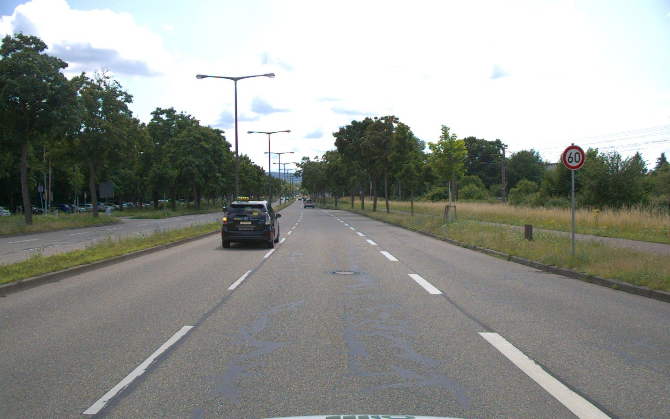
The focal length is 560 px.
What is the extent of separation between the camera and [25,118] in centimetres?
3599

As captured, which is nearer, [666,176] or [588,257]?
[588,257]

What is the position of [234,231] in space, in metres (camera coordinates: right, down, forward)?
(-3.39, 0.76, 18.00)

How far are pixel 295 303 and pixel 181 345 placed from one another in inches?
110

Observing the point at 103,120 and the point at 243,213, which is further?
the point at 103,120

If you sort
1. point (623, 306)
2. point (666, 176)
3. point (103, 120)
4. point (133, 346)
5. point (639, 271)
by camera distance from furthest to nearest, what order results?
point (666, 176), point (103, 120), point (639, 271), point (623, 306), point (133, 346)

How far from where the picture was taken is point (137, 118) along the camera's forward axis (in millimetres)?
48806

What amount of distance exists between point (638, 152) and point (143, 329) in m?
45.2

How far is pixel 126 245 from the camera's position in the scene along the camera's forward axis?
16665 millimetres

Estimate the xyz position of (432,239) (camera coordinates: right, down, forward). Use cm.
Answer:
(405, 140, 2478)

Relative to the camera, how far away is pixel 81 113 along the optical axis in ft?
122

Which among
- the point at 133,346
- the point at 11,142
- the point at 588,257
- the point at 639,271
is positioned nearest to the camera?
the point at 133,346

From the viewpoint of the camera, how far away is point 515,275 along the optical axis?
12.9 meters

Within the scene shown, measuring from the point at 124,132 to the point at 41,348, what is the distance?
4116 centimetres

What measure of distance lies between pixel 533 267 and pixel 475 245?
5.59m

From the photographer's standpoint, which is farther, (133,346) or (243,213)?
(243,213)

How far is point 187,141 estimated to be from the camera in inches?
3036

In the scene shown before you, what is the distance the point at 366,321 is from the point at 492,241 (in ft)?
43.5

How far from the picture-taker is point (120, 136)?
4650 cm

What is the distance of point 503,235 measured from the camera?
782 inches

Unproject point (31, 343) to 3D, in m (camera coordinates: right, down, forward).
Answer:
(-3.38, 1.43, 6.15)

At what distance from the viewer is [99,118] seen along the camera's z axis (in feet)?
154

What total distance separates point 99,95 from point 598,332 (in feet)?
150
